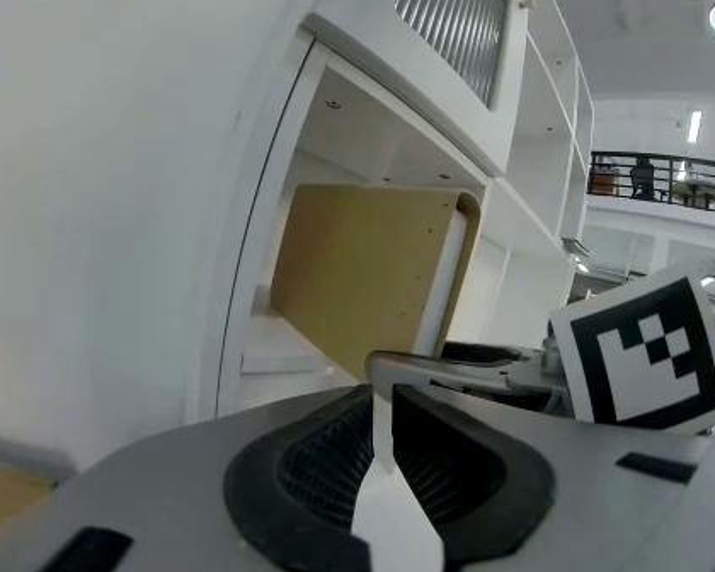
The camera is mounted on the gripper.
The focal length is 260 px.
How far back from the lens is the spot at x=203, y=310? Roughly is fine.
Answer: About 16 centimetres
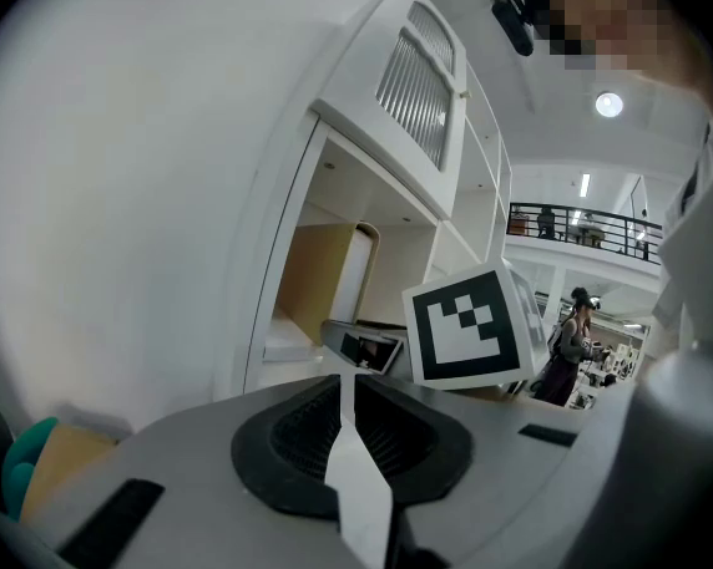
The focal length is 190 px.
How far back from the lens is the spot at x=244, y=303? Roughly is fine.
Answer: About 15 centimetres
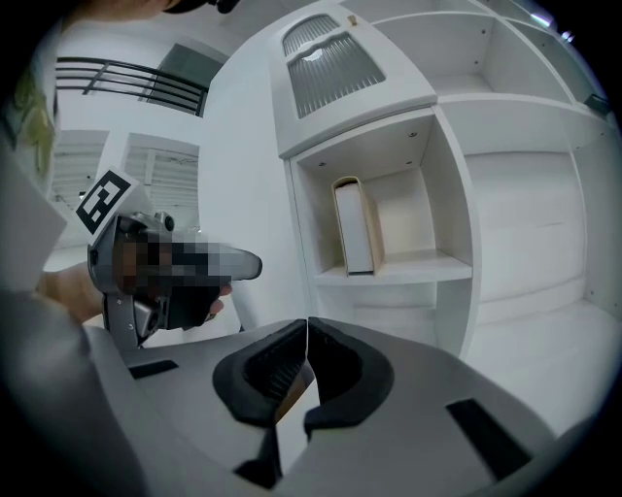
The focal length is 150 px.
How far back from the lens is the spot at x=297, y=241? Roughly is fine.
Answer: About 28 centimetres
